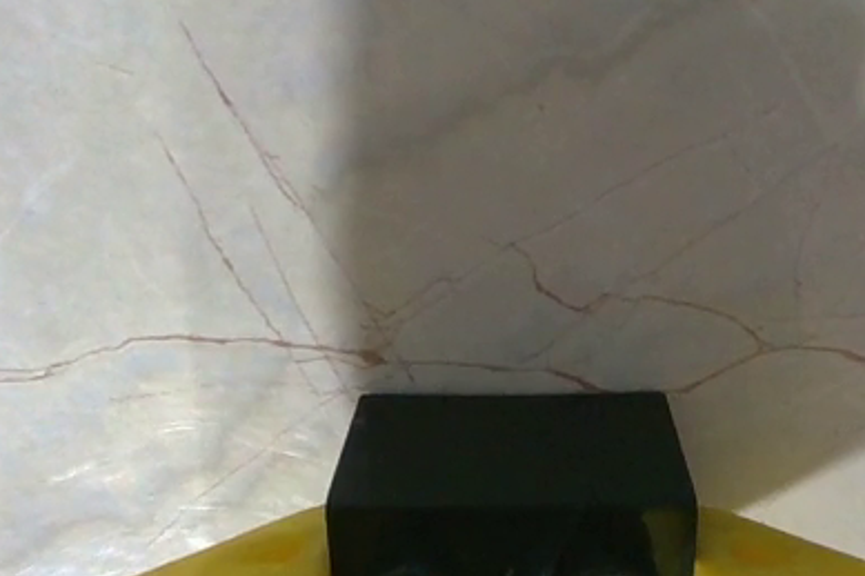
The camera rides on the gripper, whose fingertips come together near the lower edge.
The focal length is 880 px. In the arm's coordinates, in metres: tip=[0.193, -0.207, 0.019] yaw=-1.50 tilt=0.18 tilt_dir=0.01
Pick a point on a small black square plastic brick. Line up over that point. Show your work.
Small black square plastic brick: at (510, 459)
Spot straight below the gripper: (512, 557)
Gap right in the image ≈ 0.000 m
Gap up in the image ≈ 0.016 m
Image right, in the arm's axes = (cos(yaw), sin(yaw)) = (cos(-1.50), sin(-1.50)) = (0.071, -0.997)
Image up, in the arm's axes = (-sin(yaw), cos(yaw)) = (0.997, 0.071)
Move = gap right · image right + gap up · image up = 0.000 · (0.071, -0.997) + 0.016 · (0.997, 0.071) = (0.016, 0.001) m
New position = tip + move = (0.193, -0.207) + (0.016, 0.001) = (0.209, -0.206) m
Distance to move = √(0.016² + 0.001²) = 0.016 m
Lined up before the move (within 0.02 m)? 0.016 < 0.02, so yes
